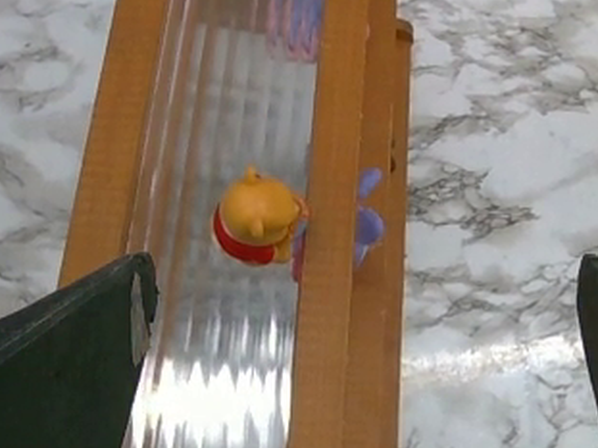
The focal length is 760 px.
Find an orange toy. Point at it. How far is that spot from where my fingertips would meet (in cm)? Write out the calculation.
Where the fingertips would meet: at (363, 271), depth ≈ 14.9 cm
Orange toy: at (260, 214), depth ≈ 24.5 cm
Ahead = object depth - fingertip depth = 24.5 - 14.9 = 9.6 cm
Right of the fingertips ≈ -3.7 cm
Down from the fingertips ≈ -0.6 cm
Total distance = sqrt(ahead^2 + right^2 + down^2) = sqrt(9.6^2 + (-3.7)^2 + (-0.6)^2) = 10.3 cm
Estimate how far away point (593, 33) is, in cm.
73.3
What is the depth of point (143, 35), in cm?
30.5
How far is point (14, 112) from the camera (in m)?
0.58
